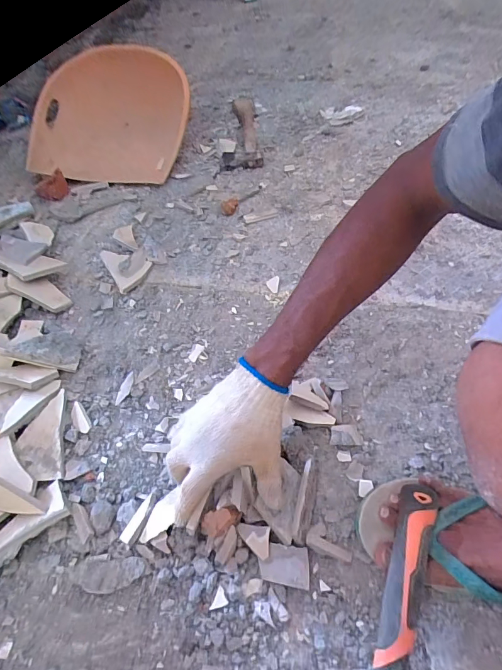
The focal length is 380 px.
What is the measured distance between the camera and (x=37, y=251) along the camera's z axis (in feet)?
2.25

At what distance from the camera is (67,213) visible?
78.8 centimetres

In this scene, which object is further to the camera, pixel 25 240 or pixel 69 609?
pixel 25 240

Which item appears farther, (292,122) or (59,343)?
(292,122)

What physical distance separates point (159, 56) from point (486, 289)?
0.79 m

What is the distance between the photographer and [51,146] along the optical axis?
0.93m

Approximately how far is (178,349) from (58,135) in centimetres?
68.3

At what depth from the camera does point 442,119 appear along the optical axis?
40.81 inches

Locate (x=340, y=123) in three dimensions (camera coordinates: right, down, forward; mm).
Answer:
(241, -570, 1031)

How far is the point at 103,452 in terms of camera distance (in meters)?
0.52

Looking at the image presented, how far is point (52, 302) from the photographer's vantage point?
0.66 meters

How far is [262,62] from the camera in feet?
3.68

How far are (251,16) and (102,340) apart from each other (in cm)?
121.9

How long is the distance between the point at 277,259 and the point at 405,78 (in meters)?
0.92

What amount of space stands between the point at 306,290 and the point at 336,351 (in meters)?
0.23

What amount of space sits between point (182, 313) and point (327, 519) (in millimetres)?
390

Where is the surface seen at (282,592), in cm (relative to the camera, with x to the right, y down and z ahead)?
(3.4, 28.1, 41.9)

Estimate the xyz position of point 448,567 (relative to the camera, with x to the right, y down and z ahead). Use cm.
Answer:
(20.1, 23.6, 38.9)

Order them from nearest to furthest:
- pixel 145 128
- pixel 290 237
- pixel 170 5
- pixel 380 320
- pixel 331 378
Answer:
1. pixel 331 378
2. pixel 380 320
3. pixel 290 237
4. pixel 145 128
5. pixel 170 5

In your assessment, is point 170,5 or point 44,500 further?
point 170,5

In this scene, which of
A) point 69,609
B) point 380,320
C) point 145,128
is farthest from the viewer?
point 145,128

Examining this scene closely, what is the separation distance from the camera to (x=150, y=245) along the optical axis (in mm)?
737

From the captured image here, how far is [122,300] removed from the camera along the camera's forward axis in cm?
67.4
